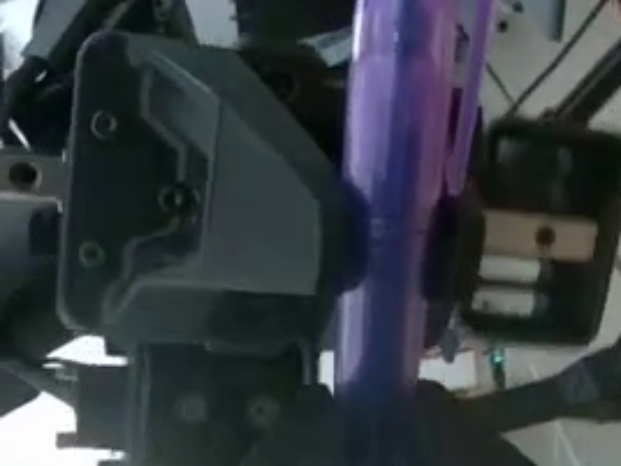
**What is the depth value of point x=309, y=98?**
0.179m.

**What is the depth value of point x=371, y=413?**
0.093m.

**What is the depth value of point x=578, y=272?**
0.193m.

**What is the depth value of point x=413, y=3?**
0.085m.

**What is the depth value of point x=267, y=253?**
0.101m.

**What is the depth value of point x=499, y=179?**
0.189m.

